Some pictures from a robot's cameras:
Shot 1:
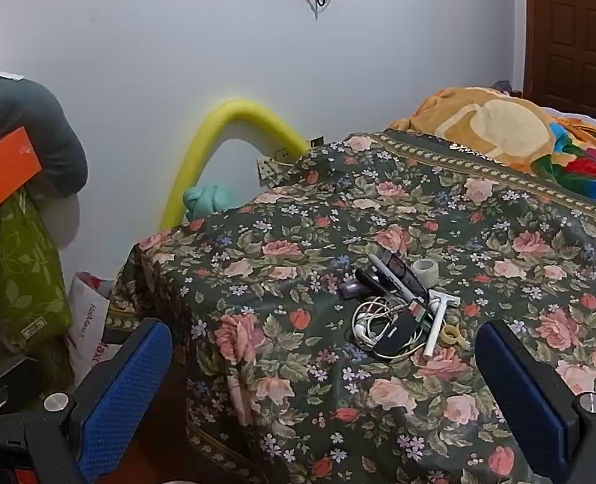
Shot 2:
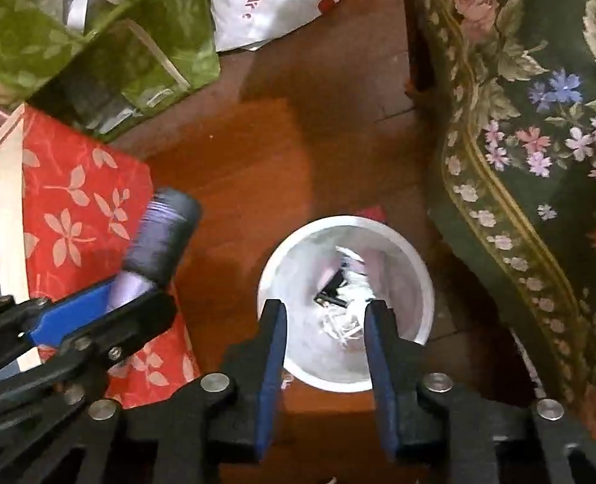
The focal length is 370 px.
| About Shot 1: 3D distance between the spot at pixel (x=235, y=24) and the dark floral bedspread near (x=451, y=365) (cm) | 114.9 |
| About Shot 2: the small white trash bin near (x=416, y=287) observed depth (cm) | 37.2 |
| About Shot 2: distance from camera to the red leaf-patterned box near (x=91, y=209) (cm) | 50.4 |
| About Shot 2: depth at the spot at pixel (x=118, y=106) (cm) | 69.5 |
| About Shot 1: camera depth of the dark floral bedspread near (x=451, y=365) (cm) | 35.0 |
